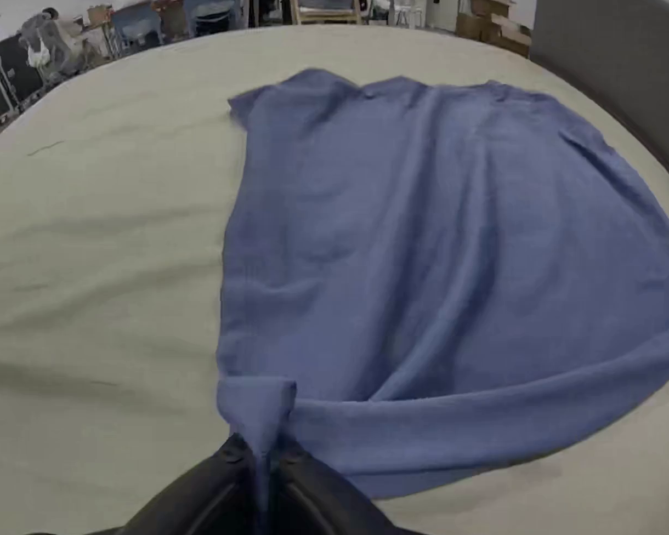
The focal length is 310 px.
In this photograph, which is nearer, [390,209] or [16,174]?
[390,209]

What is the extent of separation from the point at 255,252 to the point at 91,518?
19.7 cm

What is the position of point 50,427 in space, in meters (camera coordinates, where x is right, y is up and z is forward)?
(-0.170, -0.097, 0.117)

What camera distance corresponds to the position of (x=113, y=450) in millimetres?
119

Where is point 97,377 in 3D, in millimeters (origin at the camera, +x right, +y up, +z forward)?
(-142, -66, 143)

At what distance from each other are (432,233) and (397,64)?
1.713 feet

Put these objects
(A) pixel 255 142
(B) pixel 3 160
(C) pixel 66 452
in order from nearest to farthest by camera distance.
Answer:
(C) pixel 66 452 → (A) pixel 255 142 → (B) pixel 3 160

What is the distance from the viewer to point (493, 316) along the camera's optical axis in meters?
0.189

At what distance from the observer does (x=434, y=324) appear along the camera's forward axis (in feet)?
0.590

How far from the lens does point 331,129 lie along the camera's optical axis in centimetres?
31.6

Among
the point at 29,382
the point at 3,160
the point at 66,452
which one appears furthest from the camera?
the point at 3,160

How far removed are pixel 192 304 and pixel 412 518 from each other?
0.178m

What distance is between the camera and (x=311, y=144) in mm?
294

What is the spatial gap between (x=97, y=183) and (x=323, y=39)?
745mm

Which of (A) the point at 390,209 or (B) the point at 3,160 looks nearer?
(A) the point at 390,209

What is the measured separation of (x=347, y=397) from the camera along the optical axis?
134 mm

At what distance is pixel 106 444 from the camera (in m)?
0.120

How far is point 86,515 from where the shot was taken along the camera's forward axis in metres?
0.091

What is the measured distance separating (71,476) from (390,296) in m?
0.219

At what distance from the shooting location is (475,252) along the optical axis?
21.1 centimetres

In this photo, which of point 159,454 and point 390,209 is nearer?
point 159,454

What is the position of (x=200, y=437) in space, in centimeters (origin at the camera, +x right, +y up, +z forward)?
(-6.6, -8.8, 13.3)

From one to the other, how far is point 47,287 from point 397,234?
281 millimetres
